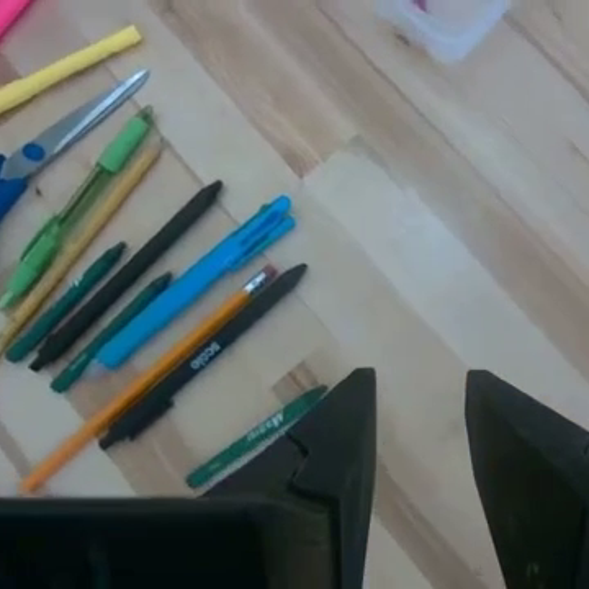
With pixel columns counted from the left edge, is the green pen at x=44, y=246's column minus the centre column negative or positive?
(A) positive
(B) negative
(B)
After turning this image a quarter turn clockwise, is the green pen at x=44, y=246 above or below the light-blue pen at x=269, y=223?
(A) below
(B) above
(B)
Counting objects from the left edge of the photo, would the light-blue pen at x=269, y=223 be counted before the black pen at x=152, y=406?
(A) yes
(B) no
(B)
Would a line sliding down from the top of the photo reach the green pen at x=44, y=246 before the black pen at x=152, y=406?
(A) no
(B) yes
(B)
